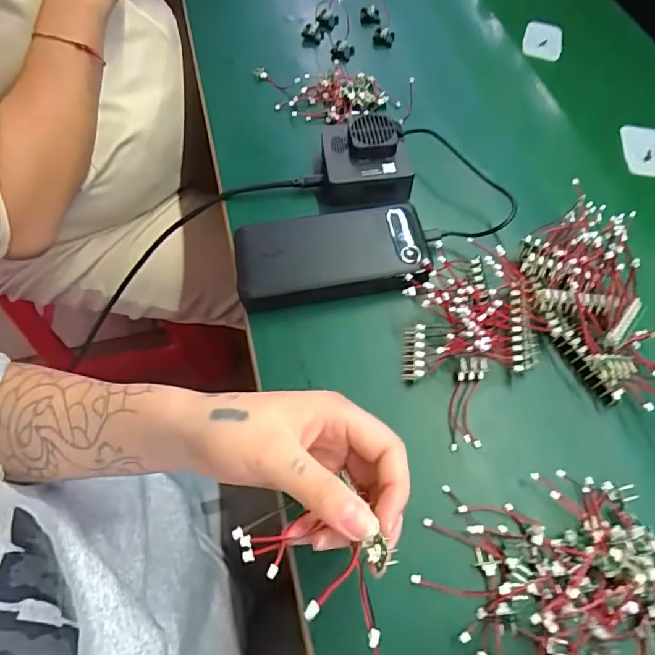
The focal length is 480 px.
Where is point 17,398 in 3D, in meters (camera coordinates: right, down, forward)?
(-0.206, 0.046, 0.332)

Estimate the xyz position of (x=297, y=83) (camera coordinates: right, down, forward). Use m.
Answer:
(-0.031, -0.257, 0.483)

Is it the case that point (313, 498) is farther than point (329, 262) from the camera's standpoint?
No

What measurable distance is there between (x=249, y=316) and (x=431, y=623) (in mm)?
244

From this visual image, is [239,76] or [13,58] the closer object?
[13,58]

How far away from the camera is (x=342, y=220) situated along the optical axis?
394 mm

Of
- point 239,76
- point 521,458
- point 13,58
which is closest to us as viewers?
point 521,458

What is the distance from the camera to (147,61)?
0.532m

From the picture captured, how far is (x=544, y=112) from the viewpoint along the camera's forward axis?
693 millimetres

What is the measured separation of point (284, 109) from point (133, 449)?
36.3 cm

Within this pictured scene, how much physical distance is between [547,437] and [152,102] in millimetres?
532

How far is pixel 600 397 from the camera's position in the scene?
345 millimetres

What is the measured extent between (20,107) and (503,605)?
0.522 metres

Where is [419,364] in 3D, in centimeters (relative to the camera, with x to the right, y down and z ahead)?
(6.9, 2.7, 35.4)

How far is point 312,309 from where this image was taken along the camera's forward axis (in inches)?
15.51

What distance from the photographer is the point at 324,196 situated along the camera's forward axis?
431 mm

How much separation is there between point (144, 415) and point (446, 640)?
21.9 cm

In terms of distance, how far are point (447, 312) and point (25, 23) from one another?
43.3 centimetres

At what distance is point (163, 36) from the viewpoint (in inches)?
21.74

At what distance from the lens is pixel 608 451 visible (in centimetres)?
34.0

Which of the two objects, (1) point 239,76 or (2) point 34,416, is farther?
(1) point 239,76

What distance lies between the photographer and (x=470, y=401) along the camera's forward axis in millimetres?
351

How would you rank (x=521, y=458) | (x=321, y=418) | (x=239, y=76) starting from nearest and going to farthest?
1. (x=321, y=418)
2. (x=521, y=458)
3. (x=239, y=76)
